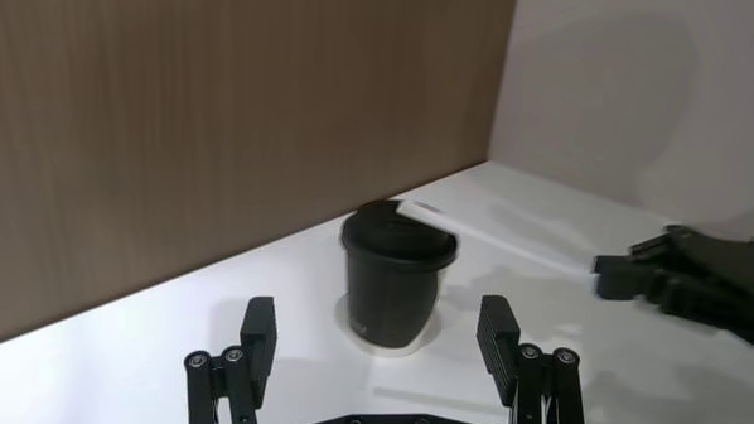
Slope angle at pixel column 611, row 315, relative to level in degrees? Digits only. 0
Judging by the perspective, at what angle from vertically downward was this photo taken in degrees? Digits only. 66
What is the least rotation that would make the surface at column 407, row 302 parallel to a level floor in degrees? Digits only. 82
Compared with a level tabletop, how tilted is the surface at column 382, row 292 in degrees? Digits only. 80
